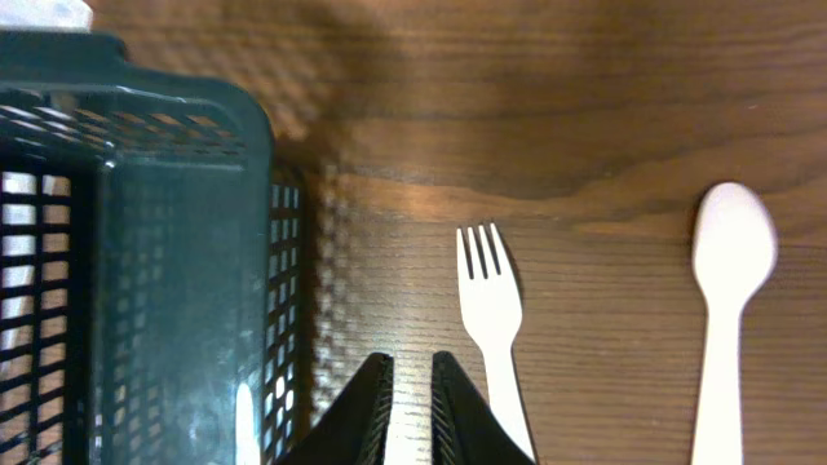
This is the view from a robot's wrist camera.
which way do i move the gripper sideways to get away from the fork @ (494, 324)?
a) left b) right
a

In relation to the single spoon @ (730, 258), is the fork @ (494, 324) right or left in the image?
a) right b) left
b

